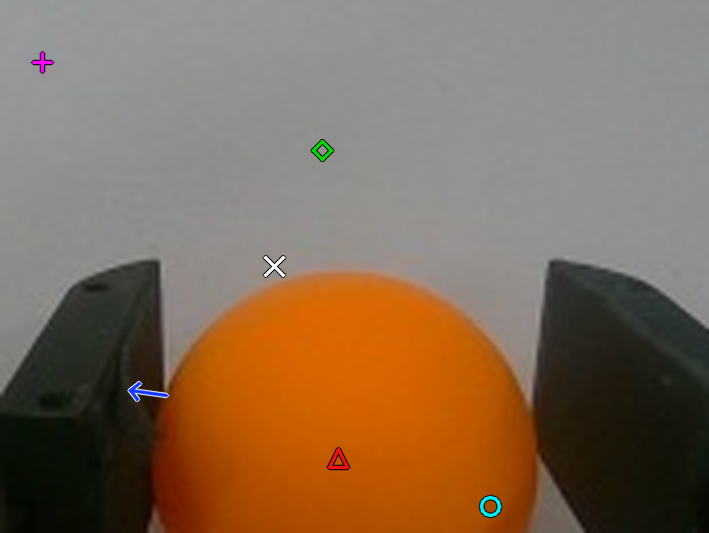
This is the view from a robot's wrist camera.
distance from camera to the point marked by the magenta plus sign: 0.15 m.
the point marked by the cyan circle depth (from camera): 0.08 m.
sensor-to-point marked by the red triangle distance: 0.08 m.
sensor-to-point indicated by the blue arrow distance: 0.08 m.
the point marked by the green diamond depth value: 0.15 m.
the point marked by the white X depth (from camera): 0.13 m.
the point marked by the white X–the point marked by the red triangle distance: 0.06 m.
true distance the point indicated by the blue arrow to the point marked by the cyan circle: 0.04 m.
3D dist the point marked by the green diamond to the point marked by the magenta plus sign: 0.05 m.
